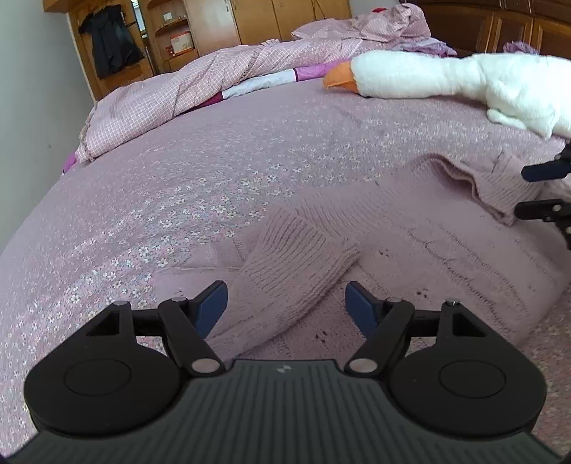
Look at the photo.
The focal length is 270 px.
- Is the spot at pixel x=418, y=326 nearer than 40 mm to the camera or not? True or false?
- False.
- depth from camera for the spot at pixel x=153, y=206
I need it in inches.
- 14.4 in.
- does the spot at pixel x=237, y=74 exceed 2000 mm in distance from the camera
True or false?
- False.
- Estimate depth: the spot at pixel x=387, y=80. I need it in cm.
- 51.4 cm.
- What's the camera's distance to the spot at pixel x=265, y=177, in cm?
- 36.5 cm.
